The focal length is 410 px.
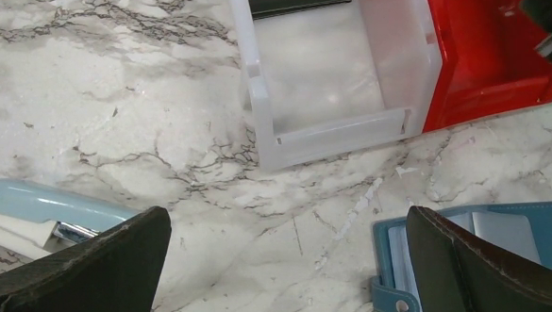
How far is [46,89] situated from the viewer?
0.956 ft

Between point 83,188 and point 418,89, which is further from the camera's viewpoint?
point 83,188

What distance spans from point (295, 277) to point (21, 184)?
0.628 feet

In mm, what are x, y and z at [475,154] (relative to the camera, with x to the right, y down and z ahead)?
(167, -2, 329)

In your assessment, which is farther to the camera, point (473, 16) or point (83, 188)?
point (473, 16)

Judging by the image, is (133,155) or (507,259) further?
(133,155)

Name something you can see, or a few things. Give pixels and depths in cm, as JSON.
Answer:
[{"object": "pale grey card", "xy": [510, 230], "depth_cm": 29.0}, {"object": "light blue stapler", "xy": [48, 217], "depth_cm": 26.1}]

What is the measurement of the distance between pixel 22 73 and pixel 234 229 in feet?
0.586

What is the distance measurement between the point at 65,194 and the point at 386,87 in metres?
0.233

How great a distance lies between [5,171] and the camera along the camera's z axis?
285 millimetres

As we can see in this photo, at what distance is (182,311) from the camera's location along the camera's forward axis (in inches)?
11.55

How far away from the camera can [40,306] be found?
7.9 cm

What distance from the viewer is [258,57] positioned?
0.233 meters

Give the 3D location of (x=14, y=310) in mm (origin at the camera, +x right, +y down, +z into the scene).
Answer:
(-44, 26, 72)

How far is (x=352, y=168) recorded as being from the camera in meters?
0.315

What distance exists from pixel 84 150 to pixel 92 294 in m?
0.217

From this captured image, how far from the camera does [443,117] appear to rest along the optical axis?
0.933ft

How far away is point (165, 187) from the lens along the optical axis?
0.297 m
